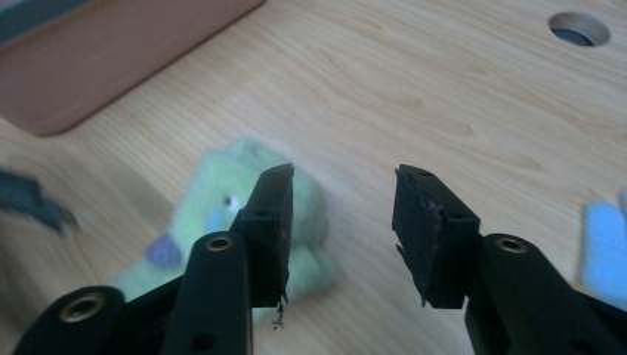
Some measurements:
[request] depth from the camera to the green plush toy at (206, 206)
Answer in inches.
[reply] Estimated at 6.3 inches.
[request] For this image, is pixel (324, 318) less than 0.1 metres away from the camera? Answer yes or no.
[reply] no
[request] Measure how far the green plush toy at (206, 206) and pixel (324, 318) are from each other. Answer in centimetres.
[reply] It's about 8.6 centimetres.
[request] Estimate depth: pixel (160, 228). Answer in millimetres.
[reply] Pixel (160, 228) sits about 200 millimetres away.
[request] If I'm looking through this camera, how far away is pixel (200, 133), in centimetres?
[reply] Roughly 23.6 centimetres from the viewpoint.
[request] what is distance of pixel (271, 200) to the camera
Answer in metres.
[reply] It's about 0.084 metres away.
